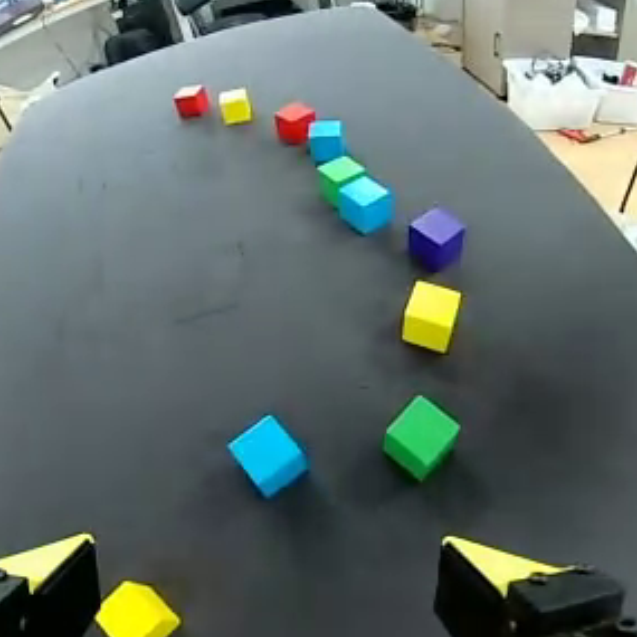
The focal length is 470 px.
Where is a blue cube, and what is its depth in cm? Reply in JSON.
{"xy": [271, 457], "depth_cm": 25.4}
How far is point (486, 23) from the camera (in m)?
1.493
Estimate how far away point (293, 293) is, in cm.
34.5
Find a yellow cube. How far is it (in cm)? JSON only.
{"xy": [430, 318], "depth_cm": 27.7}
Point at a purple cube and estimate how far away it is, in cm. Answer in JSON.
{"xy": [434, 238], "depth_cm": 30.8}
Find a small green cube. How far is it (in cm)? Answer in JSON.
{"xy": [419, 439], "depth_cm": 24.2}
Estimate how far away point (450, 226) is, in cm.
31.1
